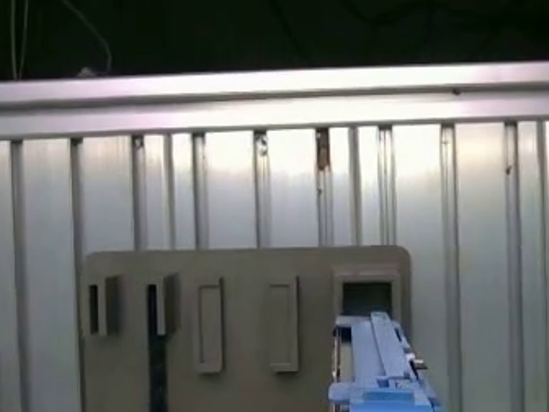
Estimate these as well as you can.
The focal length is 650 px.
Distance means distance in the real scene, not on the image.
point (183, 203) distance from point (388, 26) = 91.4 cm
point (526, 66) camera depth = 40.1 cm
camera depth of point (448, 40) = 121.4 cm
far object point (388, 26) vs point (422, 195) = point (388, 26)
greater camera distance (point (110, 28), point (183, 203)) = point (110, 28)
